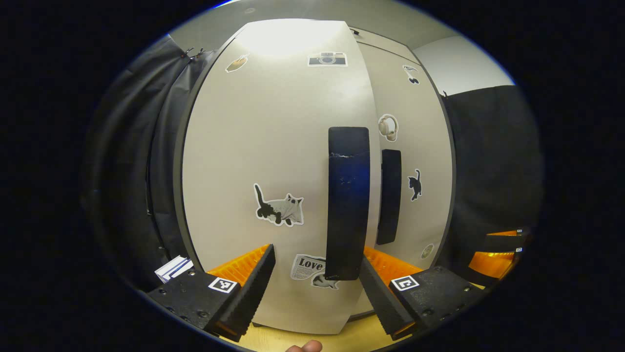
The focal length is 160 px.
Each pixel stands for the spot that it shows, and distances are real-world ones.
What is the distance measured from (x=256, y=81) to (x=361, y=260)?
0.233 m

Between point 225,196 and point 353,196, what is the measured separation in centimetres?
12.3

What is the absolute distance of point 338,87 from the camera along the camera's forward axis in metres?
0.134

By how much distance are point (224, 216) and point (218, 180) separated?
43 mm

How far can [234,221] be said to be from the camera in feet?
0.458

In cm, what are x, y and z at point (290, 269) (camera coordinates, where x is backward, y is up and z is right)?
(-13.3, -10.6, -2.2)

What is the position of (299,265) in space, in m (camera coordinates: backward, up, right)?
(-0.132, -0.098, -0.012)

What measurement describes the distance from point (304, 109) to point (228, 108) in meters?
0.090

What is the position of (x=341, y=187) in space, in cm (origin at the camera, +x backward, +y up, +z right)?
(-10.5, -0.8, 2.0)

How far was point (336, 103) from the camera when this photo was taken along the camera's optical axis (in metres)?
0.133

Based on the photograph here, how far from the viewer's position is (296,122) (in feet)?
0.448

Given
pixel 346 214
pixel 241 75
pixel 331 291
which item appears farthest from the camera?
pixel 241 75

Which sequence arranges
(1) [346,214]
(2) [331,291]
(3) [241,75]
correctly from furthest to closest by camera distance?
(3) [241,75]
(2) [331,291]
(1) [346,214]

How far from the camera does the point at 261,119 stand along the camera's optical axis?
140mm

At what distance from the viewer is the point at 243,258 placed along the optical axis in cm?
10.2

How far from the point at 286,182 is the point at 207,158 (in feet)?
0.324

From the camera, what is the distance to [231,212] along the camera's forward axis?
0.140m

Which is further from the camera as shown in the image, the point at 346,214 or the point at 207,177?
the point at 207,177

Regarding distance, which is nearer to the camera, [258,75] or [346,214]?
[346,214]

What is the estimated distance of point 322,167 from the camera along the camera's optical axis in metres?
0.133

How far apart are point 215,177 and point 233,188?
27 mm

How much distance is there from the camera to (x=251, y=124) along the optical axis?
141 mm
